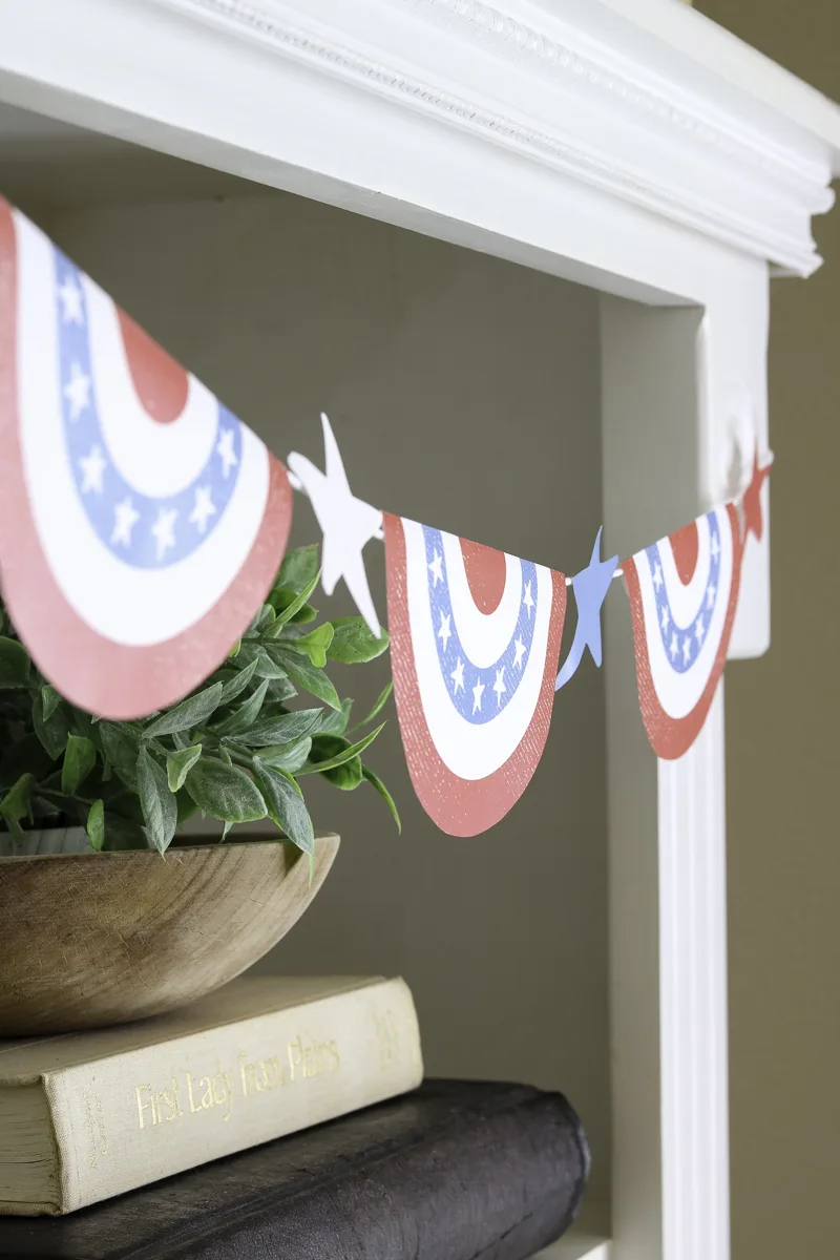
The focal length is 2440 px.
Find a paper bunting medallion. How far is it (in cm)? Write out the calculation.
Position in the image: (469, 669)
Edge pixels: (460, 538), (482, 831)
Apparent span = √((482 - 460)² + (831 - 538)²) = 294 px
Physical span ≈ 9.5 cm
Depth = focal length · physical span / apparent span = 2440 · 9.5 / 294 = 78.8 cm
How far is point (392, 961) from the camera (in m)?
1.114
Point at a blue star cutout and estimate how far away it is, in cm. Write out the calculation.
Position in the image: (588, 611)
Edge pixels: (558, 691), (602, 527)
Apparent span = √((602 - 558)² + (691 - 527)²) = 170 px
Physical span ≈ 6.1 cm
Depth = focal length · physical span / apparent span = 2440 · 6.1 / 170 = 87.6 cm
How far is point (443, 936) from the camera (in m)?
1.106
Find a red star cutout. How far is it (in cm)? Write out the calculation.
Position in the image: (755, 500)
Edge pixels: (746, 541), (757, 452)
Apparent span = √((757 - 746)² + (541 - 452)²) = 90 px
Physical span ≈ 3.8 cm
Depth = focal length · physical span / apparent span = 2440 · 3.8 / 90 = 103.0 cm
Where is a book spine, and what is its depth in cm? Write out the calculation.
Position in the image: (228, 1090)
Edge pixels: (58, 1147), (417, 1026)
Apparent span = √((417 - 58)² + (1147 - 1026)²) = 379 px
Physical span ≈ 13.1 cm
Depth = focal length · physical span / apparent span = 2440 · 13.1 / 379 = 84.3 cm
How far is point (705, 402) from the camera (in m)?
1.023
